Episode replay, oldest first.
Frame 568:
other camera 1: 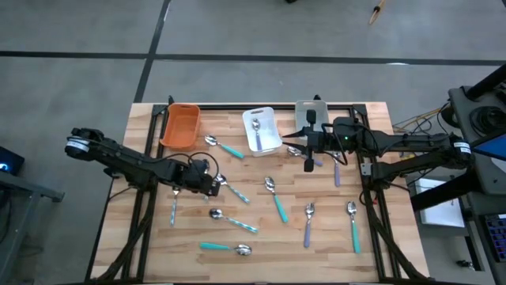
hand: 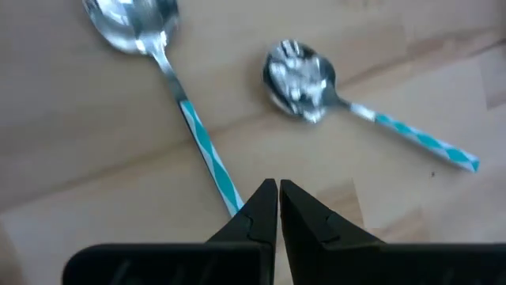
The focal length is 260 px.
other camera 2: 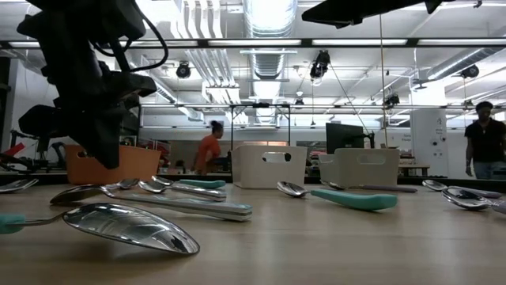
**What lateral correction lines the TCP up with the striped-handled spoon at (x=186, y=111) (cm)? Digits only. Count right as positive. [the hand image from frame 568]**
-4.3

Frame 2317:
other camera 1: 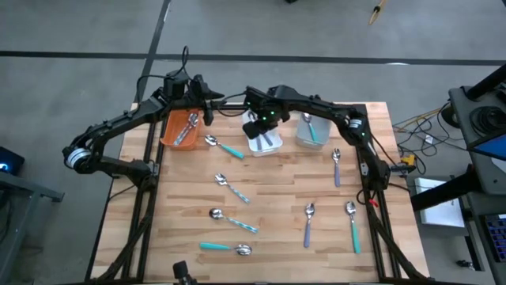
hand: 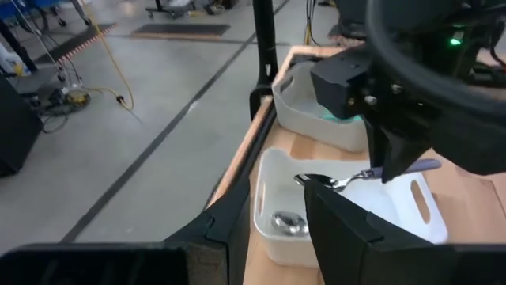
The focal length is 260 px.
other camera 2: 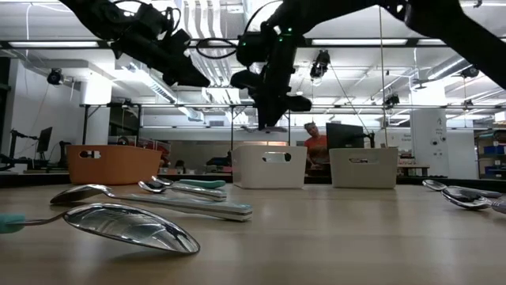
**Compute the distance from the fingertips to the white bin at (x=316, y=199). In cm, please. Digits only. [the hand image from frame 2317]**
2.4

